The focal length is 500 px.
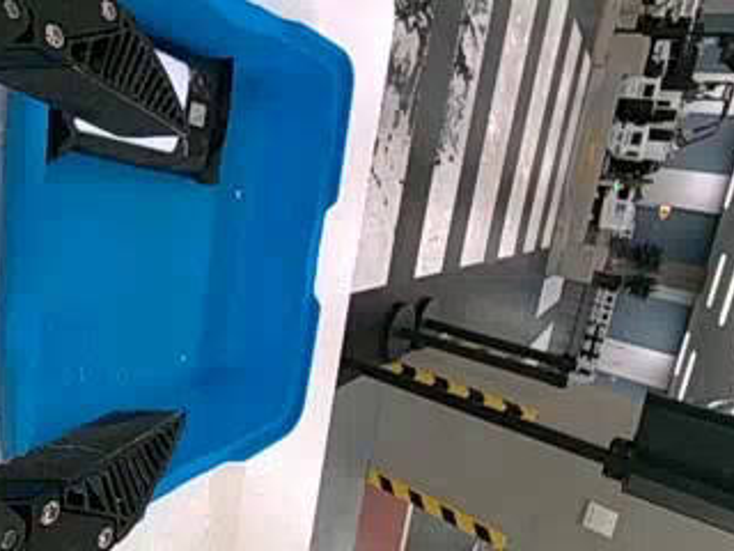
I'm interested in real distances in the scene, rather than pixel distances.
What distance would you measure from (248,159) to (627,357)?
13.337 metres

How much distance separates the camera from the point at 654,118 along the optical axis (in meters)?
8.621

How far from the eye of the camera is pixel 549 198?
555.7 cm

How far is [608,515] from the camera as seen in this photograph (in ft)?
7.188

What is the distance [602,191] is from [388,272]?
7.349 metres

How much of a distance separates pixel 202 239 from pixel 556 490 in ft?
7.835

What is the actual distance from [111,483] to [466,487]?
2.637 metres

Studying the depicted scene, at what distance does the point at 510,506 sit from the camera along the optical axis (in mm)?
2410

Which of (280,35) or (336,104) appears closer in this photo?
(280,35)

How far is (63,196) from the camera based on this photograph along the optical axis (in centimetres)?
29.2

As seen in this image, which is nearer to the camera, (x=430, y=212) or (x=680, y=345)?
(x=430, y=212)

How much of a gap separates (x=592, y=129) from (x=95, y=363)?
23.421 ft

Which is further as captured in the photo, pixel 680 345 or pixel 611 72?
pixel 680 345

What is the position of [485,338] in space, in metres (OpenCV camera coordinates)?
(0.651, 0.348, 2.744)

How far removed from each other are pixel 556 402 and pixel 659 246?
1088.5 centimetres

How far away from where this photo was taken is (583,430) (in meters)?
2.294

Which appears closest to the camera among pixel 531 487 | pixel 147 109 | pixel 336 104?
pixel 147 109

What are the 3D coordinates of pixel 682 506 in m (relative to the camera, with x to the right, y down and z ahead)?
(0.951, 0.696, 1.489)

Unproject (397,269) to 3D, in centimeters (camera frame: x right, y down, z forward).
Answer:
(15.8, -2.9, 254.4)

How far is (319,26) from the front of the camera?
45.8 centimetres

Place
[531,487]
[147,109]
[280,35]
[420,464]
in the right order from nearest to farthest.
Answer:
[147,109] → [280,35] → [531,487] → [420,464]

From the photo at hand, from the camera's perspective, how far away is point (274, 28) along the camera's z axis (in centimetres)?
31.3

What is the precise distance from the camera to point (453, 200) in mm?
2994
